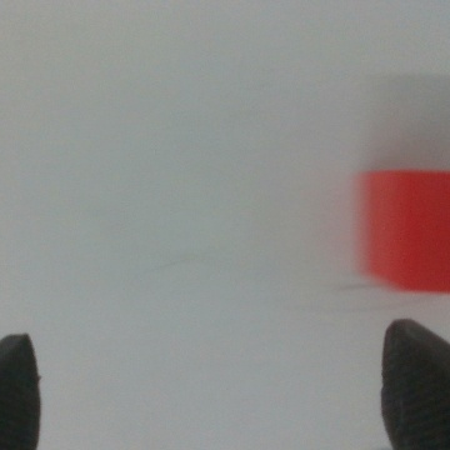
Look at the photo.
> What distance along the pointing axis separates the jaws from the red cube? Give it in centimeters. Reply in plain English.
Something like 9.2 cm.
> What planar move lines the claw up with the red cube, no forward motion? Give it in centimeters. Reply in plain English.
Approximately 8.3 cm to the right and 0.2 cm up.
